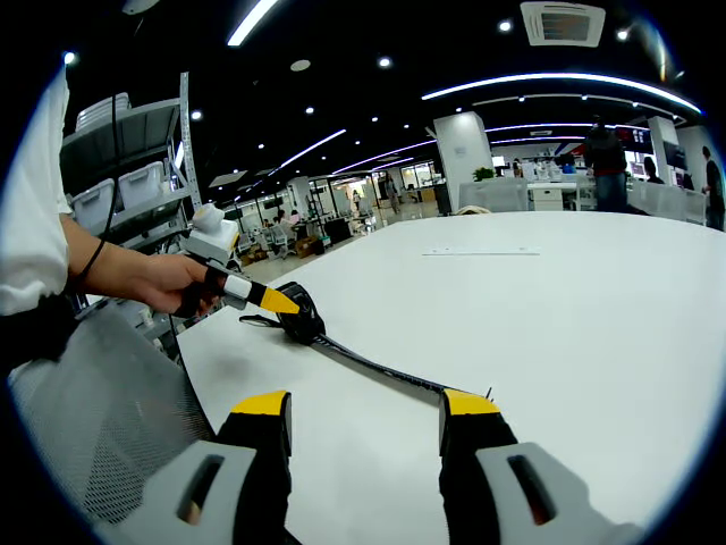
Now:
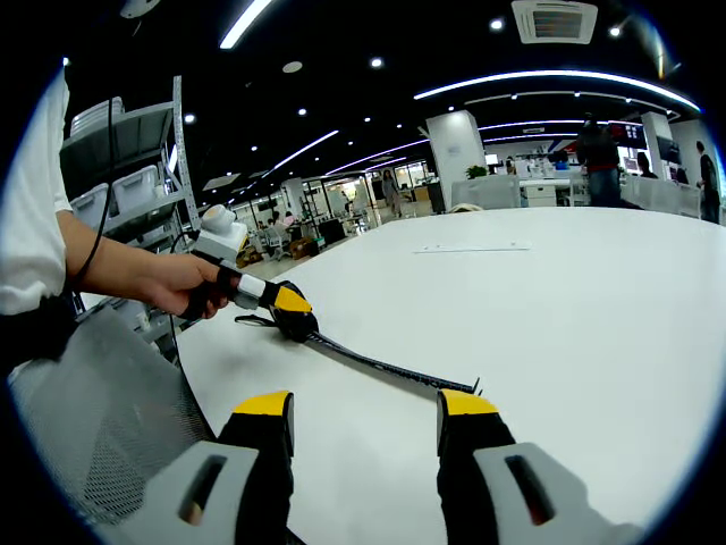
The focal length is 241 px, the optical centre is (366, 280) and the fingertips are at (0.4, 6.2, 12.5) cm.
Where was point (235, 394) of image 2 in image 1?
[236, 394]
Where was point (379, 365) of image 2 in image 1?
[389, 371]
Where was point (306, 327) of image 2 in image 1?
[312, 329]
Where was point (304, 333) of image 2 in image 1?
[310, 335]
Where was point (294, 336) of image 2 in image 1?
[299, 338]
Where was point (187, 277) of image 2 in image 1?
[177, 277]
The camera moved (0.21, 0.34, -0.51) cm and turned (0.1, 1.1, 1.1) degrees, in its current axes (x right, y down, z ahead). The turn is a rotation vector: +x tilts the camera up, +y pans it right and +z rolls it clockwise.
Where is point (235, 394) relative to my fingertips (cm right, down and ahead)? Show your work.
In image 1: (236, 394)
Lens distortion: too large to triangulate
Estimated depth ≈ 24.9 cm
Right of the camera ≈ -16.7 cm
Down from the camera ≈ 14.5 cm
From the fingertips = (right, down, depth) - fingertips = (-16.7, 14.5, 24.9) - (0.4, 6.2, 12.5) = (-17.1, 8.3, 12.4) cm
If I closed now, would that point be between the fingertips? no
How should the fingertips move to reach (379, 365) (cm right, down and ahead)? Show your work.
In image 1: (389, 371)
Lens distortion: small
Corrected for the turn = (389, 371) rotated by (-0.1, -1.1, -1.1) degrees = (386, 371)
Disparity in x = 386 - 379 = 7 px, too small to triangulate
Estimated depth ≈ 23.8 cm
Right of the camera ≈ 1.4 cm
Down from the camera ≈ 8.7 cm
From the fingertips = (right, down, depth) - fingertips = (1.4, 8.7, 23.8) - (0.4, 6.2, 12.5) = (1.0, 2.5, 11.3) cm
If I closed now, would that point be between the fingertips? no
